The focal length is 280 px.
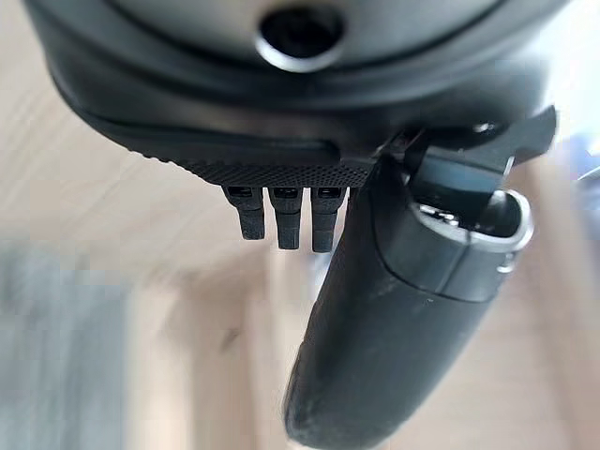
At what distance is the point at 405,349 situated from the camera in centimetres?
6.3

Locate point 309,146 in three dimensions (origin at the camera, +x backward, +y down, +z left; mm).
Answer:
(-58, -19, 1)

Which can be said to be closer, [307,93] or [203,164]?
[307,93]

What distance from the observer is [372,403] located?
2.83 inches

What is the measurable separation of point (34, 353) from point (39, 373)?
0.118ft

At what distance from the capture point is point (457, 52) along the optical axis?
0.042m

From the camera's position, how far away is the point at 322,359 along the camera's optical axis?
7.5 centimetres

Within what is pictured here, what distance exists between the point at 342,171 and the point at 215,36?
2.03 inches

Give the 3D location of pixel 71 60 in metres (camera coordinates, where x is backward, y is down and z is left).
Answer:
(-0.043, -0.027, 0.037)

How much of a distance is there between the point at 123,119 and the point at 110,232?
0.483 metres

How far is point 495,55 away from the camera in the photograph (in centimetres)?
4.3

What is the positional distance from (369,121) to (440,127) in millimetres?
15

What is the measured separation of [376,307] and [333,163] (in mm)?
33

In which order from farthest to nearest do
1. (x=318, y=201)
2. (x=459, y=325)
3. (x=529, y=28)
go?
(x=318, y=201) > (x=459, y=325) > (x=529, y=28)

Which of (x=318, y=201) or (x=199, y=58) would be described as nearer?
(x=199, y=58)

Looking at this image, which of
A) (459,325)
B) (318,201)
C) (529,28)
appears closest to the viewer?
(529,28)

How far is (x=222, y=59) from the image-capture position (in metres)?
0.044

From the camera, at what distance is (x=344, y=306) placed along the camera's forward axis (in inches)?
2.65

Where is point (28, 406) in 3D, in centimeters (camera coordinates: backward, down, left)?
(-46.5, 28.4, 47.7)

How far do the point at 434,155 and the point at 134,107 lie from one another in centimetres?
5.6

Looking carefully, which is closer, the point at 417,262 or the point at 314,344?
the point at 417,262

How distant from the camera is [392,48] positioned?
41mm

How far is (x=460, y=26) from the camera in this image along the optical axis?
39 millimetres
